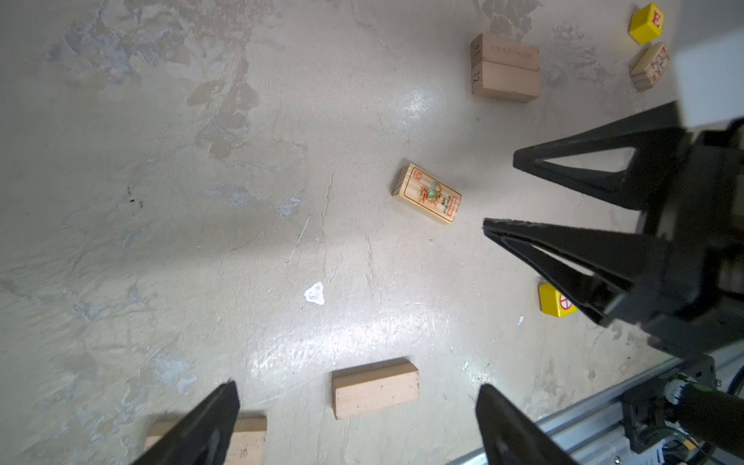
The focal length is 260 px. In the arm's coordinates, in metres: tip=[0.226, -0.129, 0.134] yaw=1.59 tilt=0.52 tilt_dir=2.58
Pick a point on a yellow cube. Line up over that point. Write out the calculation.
Yellow cube: pixel (556, 305)
Where the gripper would land: (308, 285)
Error right in the image: about 0.255 m
Error up in the image: about -0.037 m
Image right, in the arm's axes = (cos(yaw), sin(yaw)) = (cos(1.59), sin(1.59)) = (-0.019, 1.000)
Image up, in the arm's axes = (-sin(yaw), cos(yaw)) = (-1.000, -0.019)
Move = error right * image right + error up * image up = 0.255 * (-0.019, 1.000) + (-0.037) * (-1.000, -0.019) = (0.032, 0.256) m
Goal = tip + move = (0.226, -0.129) + (0.032, 0.256) = (0.258, 0.127) m
Distance to move = sqrt(0.032^2 + 0.256^2) = 0.258 m
Lined up before moving (within 0.02 m)? 0.258 >= 0.02, so no
